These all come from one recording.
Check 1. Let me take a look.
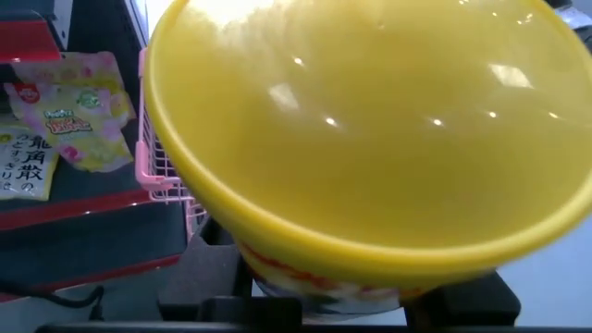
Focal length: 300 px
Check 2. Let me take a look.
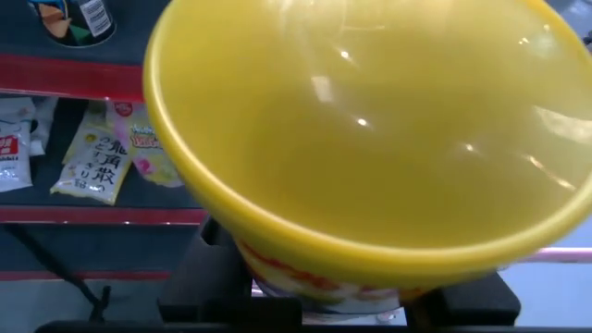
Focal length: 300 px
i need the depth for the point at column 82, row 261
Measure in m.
Approx. 0.969 meters
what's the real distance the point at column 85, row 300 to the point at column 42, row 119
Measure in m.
Approx. 0.653 meters
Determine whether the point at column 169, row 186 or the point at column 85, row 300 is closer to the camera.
The point at column 169, row 186
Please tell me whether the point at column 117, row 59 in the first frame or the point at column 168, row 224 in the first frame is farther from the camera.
The point at column 168, row 224 in the first frame
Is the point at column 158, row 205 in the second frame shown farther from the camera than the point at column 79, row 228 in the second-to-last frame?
No
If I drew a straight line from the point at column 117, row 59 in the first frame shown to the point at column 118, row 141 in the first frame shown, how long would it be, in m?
Approx. 0.168 meters
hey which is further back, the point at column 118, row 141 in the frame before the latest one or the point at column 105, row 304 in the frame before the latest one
The point at column 105, row 304 in the frame before the latest one
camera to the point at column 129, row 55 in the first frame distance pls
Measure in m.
Approx. 0.610 meters
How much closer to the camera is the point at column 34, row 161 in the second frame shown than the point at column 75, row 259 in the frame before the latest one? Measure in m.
0.281 meters
